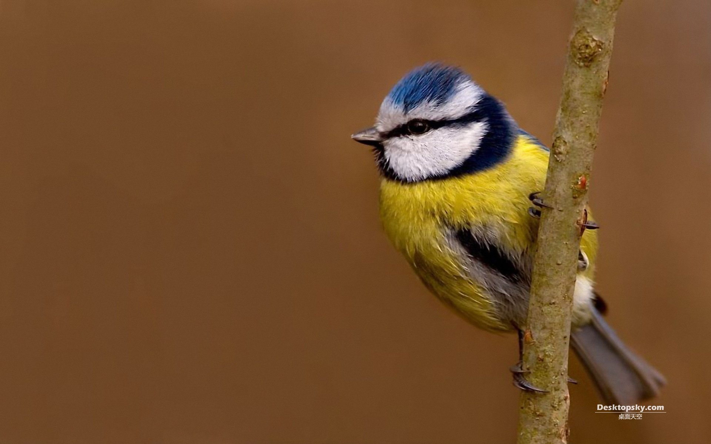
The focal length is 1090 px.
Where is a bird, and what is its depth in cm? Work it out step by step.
Pixel: (485, 219)
Endpoints: (391, 91), (618, 403)
Span in pixels = sqrt((618 - 391)^2 + (403 - 91)^2) = 386 px
Physical span ≈ 8.8 cm
Depth = focal length * physical span / span in pixels = 1090 * 8.8 / 386 = 24.8 cm
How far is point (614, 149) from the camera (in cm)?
28.6
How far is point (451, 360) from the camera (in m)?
0.282
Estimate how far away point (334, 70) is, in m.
0.283
